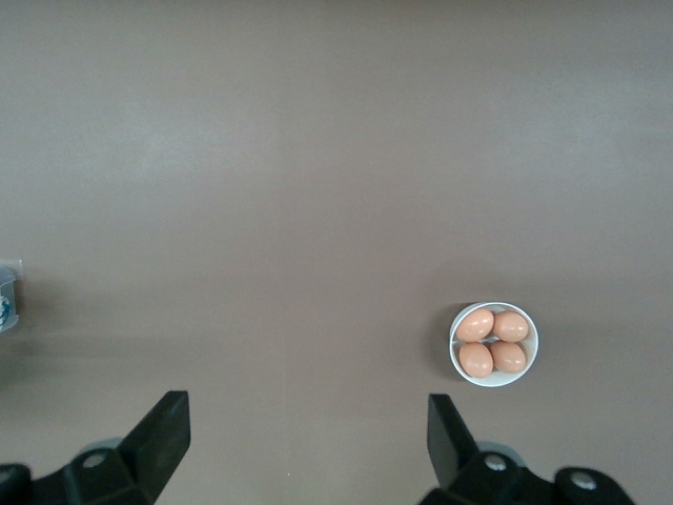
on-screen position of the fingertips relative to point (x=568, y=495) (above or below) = above
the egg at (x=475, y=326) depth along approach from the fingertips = 37 cm
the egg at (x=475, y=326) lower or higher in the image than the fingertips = higher
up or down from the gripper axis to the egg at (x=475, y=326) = down
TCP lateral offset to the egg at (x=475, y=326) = 20 cm to the right
